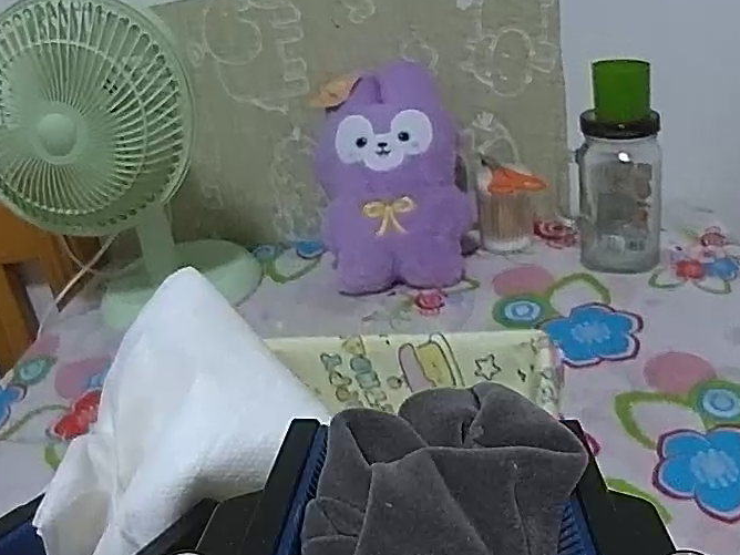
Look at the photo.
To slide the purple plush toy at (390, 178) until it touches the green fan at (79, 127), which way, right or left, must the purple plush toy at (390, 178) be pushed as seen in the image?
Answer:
left
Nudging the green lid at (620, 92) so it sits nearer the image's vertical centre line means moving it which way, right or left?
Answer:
left
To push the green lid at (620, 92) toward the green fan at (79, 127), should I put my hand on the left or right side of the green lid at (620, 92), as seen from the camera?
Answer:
right
